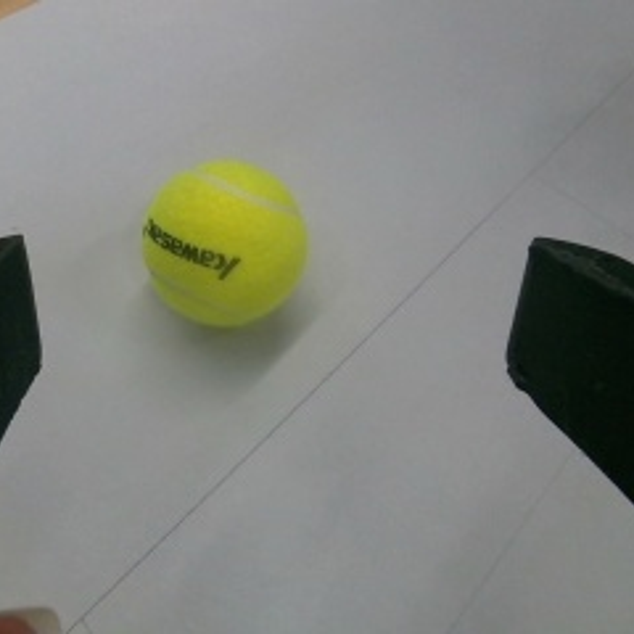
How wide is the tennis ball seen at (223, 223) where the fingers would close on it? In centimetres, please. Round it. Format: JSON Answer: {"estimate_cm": 6}
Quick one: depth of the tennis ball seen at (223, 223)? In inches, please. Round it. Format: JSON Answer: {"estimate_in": 8}
